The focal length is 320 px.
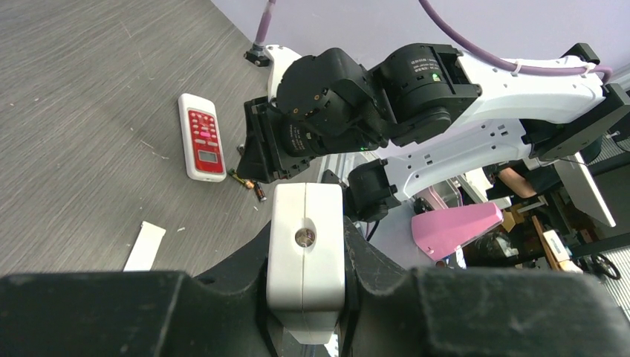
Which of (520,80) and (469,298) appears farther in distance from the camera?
(520,80)

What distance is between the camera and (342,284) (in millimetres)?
76

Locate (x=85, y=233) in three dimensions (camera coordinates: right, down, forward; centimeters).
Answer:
(-22.3, 5.3, 30.9)

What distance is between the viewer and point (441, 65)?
0.941ft

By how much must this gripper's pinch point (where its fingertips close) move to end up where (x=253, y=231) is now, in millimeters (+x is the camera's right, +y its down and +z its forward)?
(-85, 57, 312)

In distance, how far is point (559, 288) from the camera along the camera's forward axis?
33 millimetres

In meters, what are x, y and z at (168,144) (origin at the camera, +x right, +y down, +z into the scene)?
(-0.194, -0.045, 0.421)

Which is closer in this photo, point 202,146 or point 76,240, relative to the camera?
point 76,240

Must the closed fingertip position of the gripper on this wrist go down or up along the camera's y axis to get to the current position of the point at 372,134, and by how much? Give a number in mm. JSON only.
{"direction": "up", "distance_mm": 62}

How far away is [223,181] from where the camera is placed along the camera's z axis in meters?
0.461

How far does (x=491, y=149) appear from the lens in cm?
43.6

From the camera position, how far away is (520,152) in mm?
424

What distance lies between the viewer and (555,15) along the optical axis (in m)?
0.591

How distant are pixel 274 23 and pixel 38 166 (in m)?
0.510

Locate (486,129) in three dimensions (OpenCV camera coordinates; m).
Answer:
(0.238, -0.068, 0.441)

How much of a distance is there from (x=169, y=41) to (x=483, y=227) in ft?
2.447

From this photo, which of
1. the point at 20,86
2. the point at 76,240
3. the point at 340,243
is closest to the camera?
the point at 340,243

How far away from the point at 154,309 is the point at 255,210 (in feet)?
1.495

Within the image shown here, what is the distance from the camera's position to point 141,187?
37.0 cm

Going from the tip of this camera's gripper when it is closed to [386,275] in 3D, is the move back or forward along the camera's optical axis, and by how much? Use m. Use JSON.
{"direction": "back", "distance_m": 0.074}

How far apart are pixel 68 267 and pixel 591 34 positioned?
88.8 centimetres

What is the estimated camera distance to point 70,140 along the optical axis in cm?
33.6

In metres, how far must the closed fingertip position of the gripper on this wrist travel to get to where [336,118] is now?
0.152

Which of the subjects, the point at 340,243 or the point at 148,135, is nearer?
the point at 340,243

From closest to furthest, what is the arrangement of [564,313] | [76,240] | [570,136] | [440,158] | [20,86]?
[564,313] < [76,240] < [20,86] < [570,136] < [440,158]

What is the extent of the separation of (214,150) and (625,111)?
49.2cm

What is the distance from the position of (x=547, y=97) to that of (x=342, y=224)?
351 millimetres
